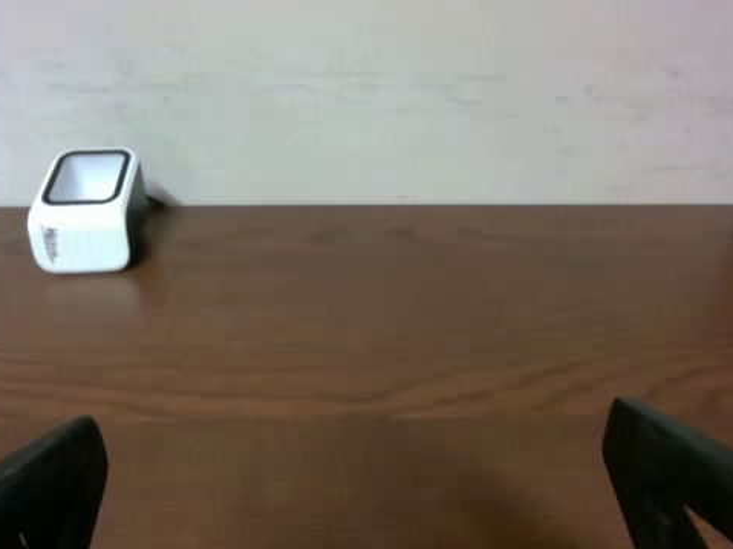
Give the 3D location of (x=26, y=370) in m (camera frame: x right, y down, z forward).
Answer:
(-0.243, 0.069, 0.342)

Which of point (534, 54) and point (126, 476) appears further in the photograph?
point (534, 54)

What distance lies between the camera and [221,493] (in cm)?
26.5

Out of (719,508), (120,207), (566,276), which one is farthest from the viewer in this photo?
(566,276)

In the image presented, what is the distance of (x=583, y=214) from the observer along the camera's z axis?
0.587m

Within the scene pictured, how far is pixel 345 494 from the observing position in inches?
10.50

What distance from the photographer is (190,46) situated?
50.0cm

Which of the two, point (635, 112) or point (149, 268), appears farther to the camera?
point (635, 112)

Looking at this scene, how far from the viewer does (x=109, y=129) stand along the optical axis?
1.767 feet

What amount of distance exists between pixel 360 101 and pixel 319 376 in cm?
32.4

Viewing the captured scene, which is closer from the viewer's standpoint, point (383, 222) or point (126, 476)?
point (126, 476)

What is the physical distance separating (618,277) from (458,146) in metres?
0.221

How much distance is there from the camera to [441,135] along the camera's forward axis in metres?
0.560

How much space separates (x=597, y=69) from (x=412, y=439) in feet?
1.468

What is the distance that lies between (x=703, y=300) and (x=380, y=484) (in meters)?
0.336

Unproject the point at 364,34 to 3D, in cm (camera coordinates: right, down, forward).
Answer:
(-0.2, -24.5, 50.3)

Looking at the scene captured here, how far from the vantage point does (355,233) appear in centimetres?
53.4

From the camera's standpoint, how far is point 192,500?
26.1 cm

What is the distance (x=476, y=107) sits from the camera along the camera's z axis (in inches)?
21.49

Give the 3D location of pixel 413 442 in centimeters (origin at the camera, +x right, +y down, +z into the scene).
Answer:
(2.8, 10.0, 29.8)

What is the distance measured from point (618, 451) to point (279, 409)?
0.253 m

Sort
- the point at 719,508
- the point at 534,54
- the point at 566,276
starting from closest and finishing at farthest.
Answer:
the point at 719,508 < the point at 566,276 < the point at 534,54

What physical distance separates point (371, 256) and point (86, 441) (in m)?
0.412
